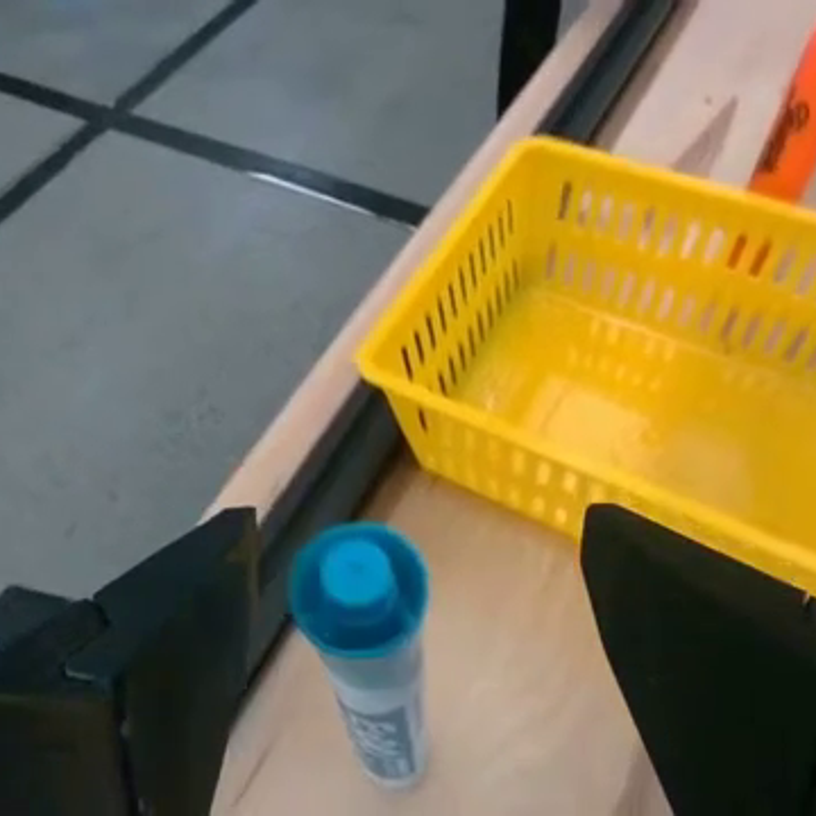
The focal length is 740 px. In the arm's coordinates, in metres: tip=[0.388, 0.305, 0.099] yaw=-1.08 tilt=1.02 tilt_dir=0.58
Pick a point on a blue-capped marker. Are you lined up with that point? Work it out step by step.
Blue-capped marker: pixel (361, 658)
Going straight down, the gripper lands at: (460, 731)
Error right in the image ≈ -0.010 m
Error up in the image ≈ -0.019 m, after correcting for the viewing angle (in raw pixels, the point is above the landing spot)
Image right, in the arm's axes = (cos(yaw), sin(yaw)) = (cos(-1.08), sin(-1.08)) = (0.471, -0.882)
Image up, in the arm's axes = (-sin(yaw), cos(yaw)) = (0.882, 0.471)
Move = error right × image right + error up × image up = -0.010 × (0.471, -0.882) + (-0.019) × (0.882, 0.471) = (-0.021, 0.000) m
Goal = tip + move = (0.388, 0.305) + (-0.021, 0.000) = (0.367, 0.305) m
Length of the move = √((-0.021)² + 0.000²) = 0.021 m
Lined up (within 0.02 m)? 0.021 ≥ 0.02, so no
